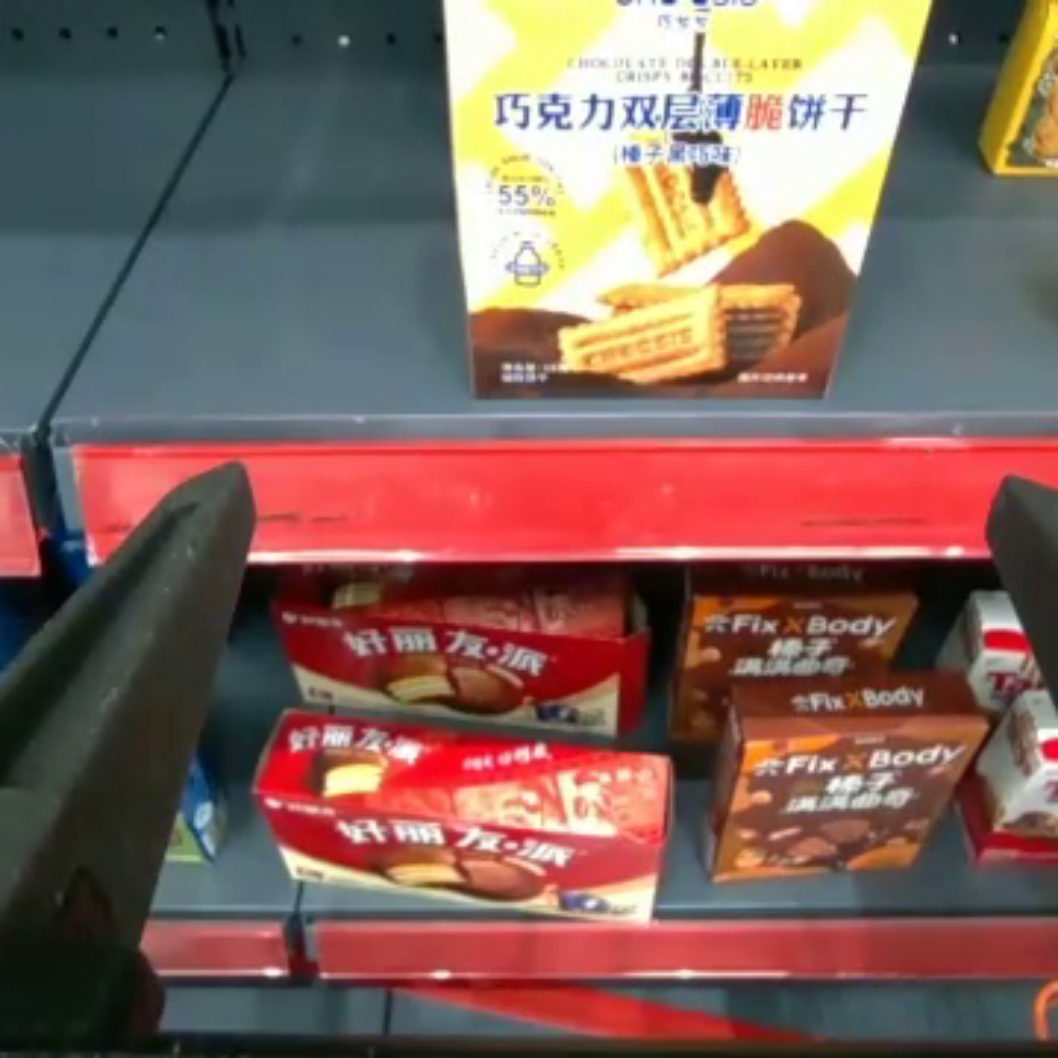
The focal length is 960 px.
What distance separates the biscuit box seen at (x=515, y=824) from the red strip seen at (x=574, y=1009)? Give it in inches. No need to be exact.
7 in
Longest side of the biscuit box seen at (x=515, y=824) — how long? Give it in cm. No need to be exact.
22 cm
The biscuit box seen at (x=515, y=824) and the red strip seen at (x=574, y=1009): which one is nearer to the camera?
The biscuit box
